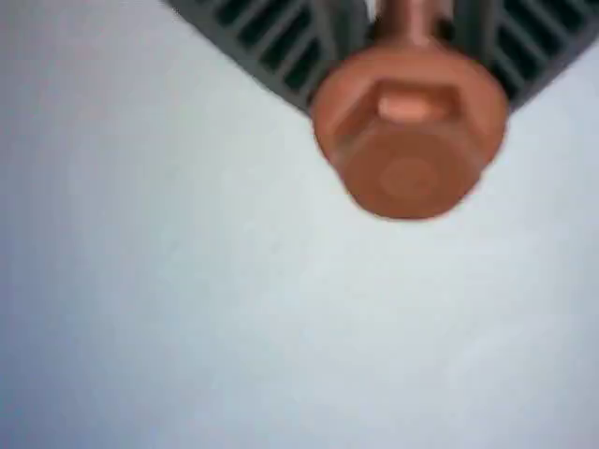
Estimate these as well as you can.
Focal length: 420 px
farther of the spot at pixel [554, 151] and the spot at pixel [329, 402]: the spot at pixel [329, 402]
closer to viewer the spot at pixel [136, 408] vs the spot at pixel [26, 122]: the spot at pixel [26, 122]
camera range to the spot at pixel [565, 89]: 189 mm
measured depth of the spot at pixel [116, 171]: 206 mm
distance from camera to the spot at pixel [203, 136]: 198 mm
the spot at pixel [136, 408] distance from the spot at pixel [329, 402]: 114 mm
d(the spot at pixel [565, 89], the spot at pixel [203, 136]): 165 mm
